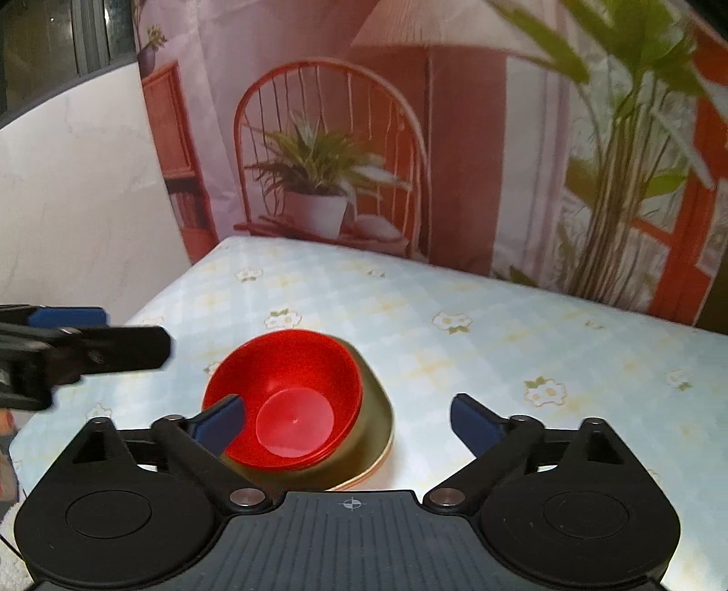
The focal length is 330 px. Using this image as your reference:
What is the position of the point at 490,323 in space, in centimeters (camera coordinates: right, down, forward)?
(17.0, 0.8, 37.7)

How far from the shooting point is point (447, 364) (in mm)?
334

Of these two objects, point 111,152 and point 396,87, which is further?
point 111,152

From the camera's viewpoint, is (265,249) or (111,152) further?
(111,152)

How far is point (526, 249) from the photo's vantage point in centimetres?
47.3

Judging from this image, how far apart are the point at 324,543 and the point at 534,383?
31.9 cm

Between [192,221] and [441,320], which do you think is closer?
[441,320]

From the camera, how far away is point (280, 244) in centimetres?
59.2

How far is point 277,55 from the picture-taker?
0.45 meters

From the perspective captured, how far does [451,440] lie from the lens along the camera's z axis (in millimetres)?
267

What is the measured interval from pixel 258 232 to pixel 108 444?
73.9 cm

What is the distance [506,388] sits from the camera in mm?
299

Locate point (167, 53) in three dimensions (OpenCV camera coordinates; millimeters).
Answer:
(-426, -625, 533)

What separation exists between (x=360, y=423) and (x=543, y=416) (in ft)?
0.58

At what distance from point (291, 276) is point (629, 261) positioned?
0.52 m

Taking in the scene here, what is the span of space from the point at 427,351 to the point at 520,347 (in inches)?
4.20

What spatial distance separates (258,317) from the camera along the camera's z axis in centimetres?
42.4

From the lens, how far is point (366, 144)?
1.636ft

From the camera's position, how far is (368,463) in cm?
22.2

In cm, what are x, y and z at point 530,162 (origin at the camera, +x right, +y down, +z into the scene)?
(25.8, -21.7, 38.8)

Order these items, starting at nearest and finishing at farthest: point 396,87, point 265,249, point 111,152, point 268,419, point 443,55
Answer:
point 268,419, point 443,55, point 396,87, point 265,249, point 111,152

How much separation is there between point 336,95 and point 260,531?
0.57m

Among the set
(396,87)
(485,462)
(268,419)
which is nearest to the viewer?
(485,462)
